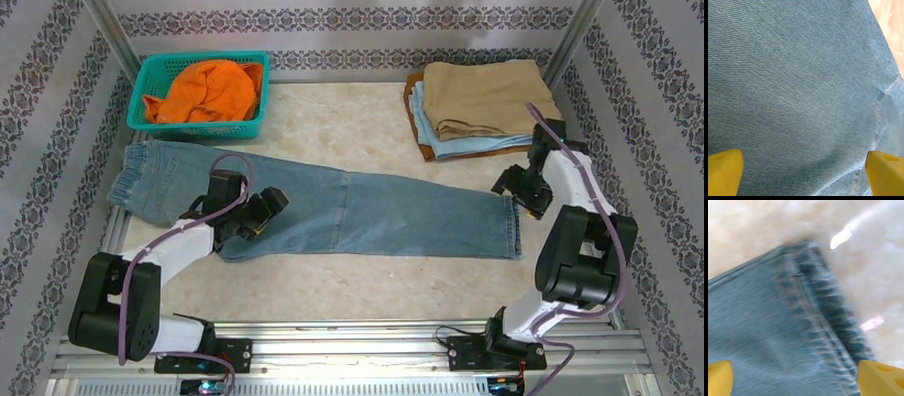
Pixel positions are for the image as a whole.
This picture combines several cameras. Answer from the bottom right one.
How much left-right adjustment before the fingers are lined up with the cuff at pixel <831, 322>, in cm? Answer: Around 3.2 centimeters to the right.
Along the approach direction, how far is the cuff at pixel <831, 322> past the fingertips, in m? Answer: Close to 0.067 meters.
